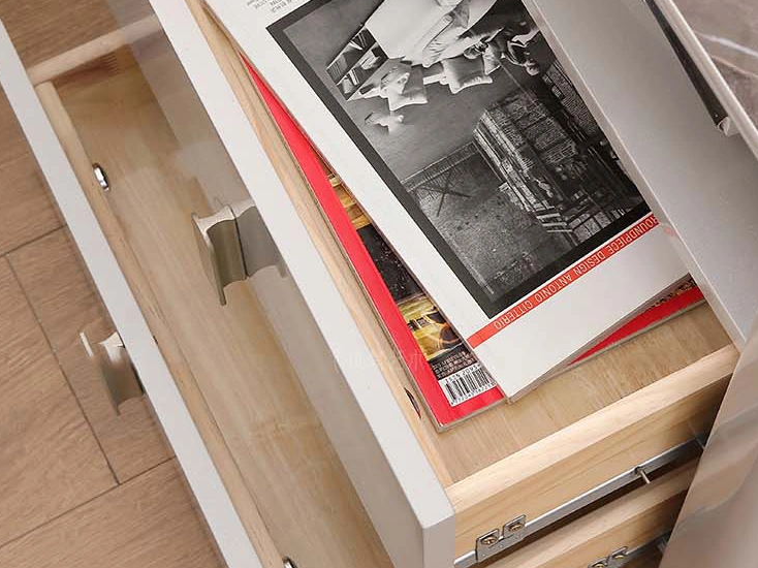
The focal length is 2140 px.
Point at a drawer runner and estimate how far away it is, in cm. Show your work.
Location: (573, 505)
Edges: (455, 563), (705, 439)
Size in pixels = sqrt((705 - 455)^2 + (563 - 439)^2) = 279 px
Real size ≈ 13.8 cm
Depth = focal length * real size / size in pixels = 2140 * 13.8 / 279 = 105.8 cm
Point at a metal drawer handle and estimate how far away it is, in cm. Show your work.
Location: (233, 245)
Edges: (224, 304), (234, 204)
Size in pixels = sqrt((234 - 224)^2 + (304 - 204)^2) = 100 px
Real size ≈ 5.1 cm
Depth = focal length * real size / size in pixels = 2140 * 5.1 / 100 = 109.1 cm
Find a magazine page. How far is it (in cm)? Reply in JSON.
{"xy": [449, 120], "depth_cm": 113.5}
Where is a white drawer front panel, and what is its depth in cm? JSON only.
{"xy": [304, 282], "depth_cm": 99.1}
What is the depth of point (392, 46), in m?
1.153
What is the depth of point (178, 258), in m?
1.303
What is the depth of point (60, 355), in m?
1.362
